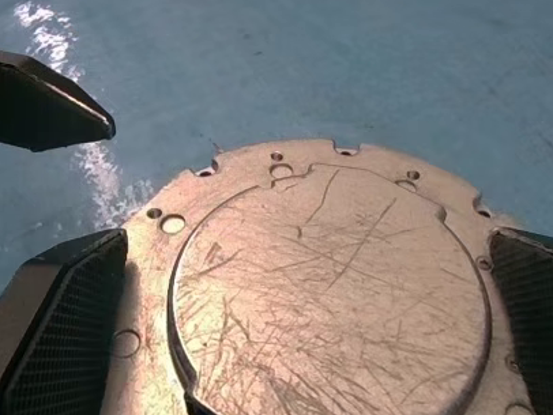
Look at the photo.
Along the camera's viewing axis, pixel (177, 332) is 0.086 metres out.
Of the pair pixel (157, 27) and pixel (296, 245), the one farther out is pixel (157, 27).
Looking through the camera, the lid at pixel (328, 316) is about 0.088 metres away.
